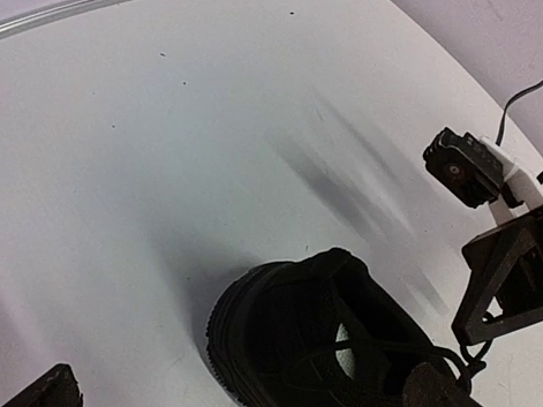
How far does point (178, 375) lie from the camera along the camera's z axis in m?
0.226

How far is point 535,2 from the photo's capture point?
0.465 meters

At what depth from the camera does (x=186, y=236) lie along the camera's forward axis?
10.79 inches

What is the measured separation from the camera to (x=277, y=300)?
0.186 meters

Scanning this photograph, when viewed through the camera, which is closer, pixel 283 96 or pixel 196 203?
pixel 196 203

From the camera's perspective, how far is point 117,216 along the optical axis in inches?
10.31

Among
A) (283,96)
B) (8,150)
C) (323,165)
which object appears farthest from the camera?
(283,96)

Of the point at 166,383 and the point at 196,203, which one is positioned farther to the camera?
the point at 196,203

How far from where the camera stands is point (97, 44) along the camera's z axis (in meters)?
0.333

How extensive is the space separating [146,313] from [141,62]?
231mm

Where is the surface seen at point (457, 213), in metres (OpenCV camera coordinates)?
(0.200, 0.012, 0.393)

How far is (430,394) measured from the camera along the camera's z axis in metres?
0.084

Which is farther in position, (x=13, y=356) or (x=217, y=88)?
(x=217, y=88)

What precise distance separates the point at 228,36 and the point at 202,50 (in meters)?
0.044

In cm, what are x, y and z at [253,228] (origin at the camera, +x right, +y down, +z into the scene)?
(-1.4, 1.9, 29.7)

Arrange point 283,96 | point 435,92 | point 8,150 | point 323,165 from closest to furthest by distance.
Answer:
point 8,150, point 323,165, point 283,96, point 435,92

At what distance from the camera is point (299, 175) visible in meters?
0.338

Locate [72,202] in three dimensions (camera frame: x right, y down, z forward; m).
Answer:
(-0.141, 0.000, 0.254)

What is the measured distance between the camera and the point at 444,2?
57.5 cm

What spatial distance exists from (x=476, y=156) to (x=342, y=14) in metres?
0.380

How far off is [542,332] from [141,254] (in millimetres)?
428

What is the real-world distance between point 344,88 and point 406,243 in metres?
0.189

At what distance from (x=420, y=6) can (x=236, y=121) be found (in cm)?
48.8
